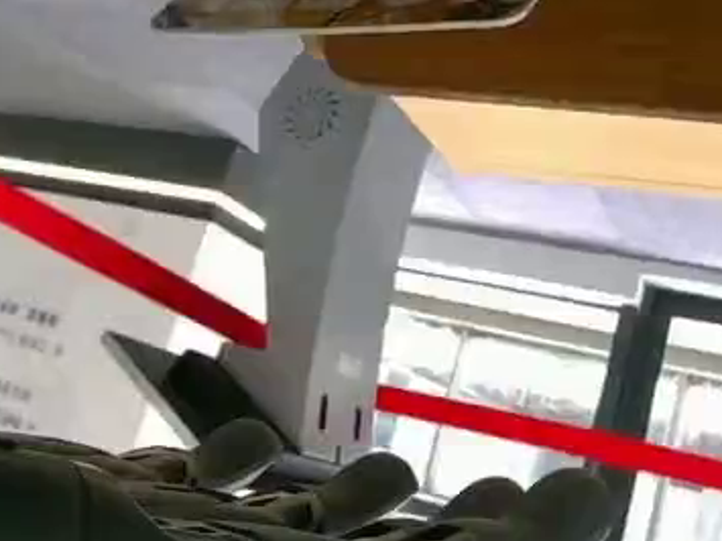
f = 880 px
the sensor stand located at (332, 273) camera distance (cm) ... 120.1
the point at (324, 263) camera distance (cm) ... 121.0
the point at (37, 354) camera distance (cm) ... 315.8
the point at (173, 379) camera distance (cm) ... 113.9
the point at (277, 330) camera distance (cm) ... 121.6
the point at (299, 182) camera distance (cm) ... 126.6
